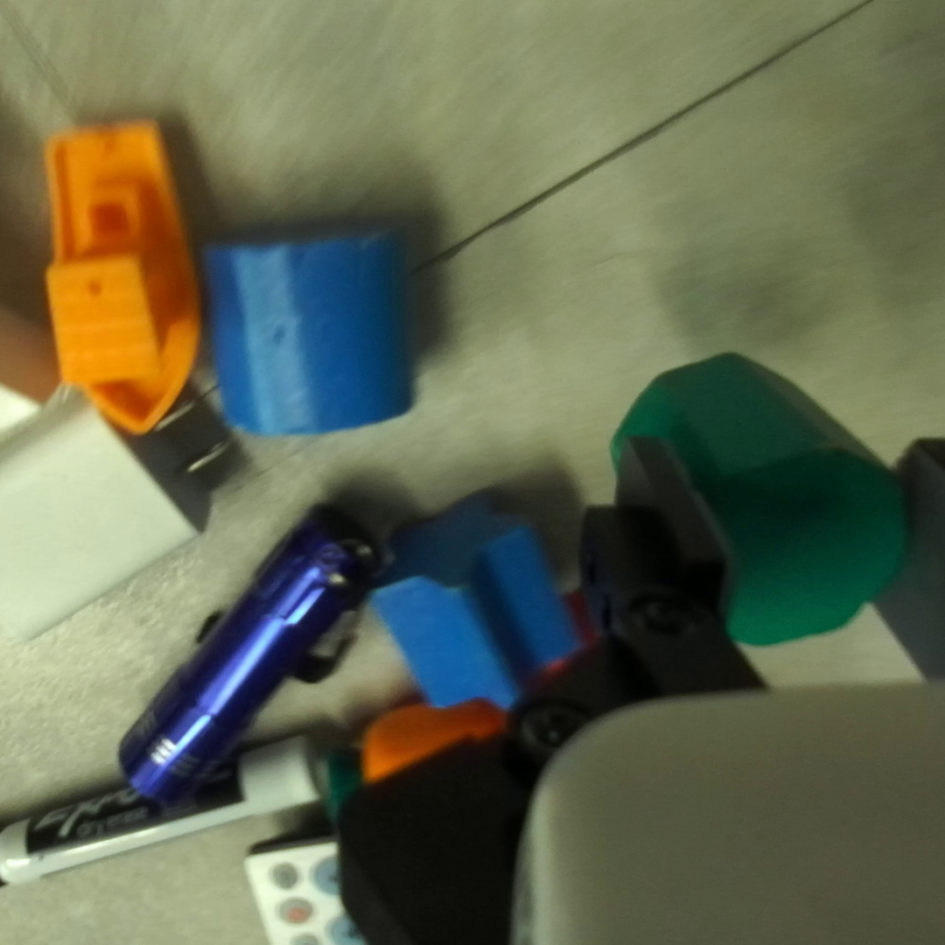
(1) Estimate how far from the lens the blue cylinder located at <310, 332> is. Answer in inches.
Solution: 7.6 inches
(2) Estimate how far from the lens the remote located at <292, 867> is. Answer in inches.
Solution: 10.7 inches
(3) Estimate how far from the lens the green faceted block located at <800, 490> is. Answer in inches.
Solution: 5.8 inches
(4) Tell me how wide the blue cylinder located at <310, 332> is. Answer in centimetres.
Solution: 4.2 centimetres
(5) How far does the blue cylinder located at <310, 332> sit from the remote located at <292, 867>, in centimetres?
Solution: 16.4 centimetres
